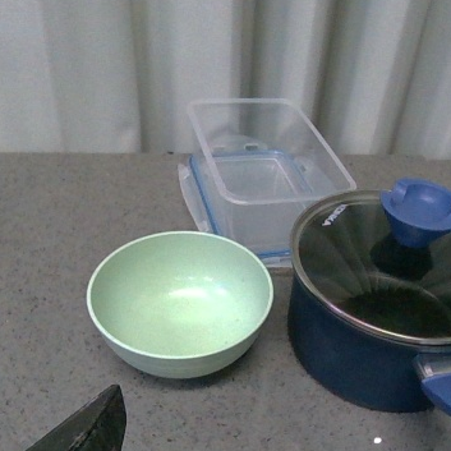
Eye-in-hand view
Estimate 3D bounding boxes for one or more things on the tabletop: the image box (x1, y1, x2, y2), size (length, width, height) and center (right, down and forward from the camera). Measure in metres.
1. light green bowl: [87, 231, 273, 378]; [0.131, 0.127, 0.057]; [-0.033, 0.070, 0.393] m

